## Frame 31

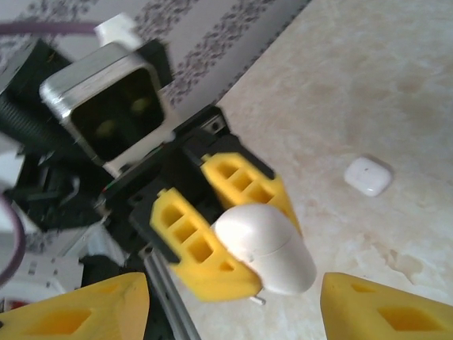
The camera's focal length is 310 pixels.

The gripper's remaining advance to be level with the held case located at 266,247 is 3.0 cm.
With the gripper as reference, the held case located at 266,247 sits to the right.
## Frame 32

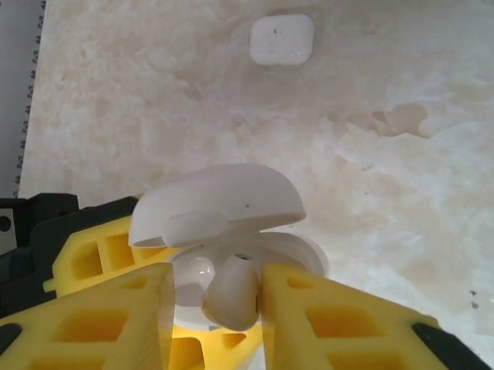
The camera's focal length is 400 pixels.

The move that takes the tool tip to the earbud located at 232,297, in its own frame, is 0.4 cm right, 0.0 cm down and 0.4 cm back.
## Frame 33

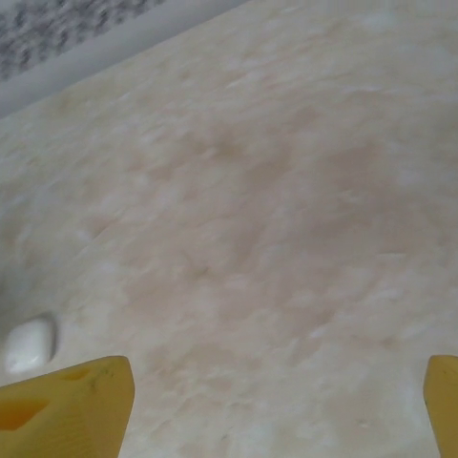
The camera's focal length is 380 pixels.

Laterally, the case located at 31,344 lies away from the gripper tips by 22.9 cm left.
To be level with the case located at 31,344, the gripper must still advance 19.9 cm.
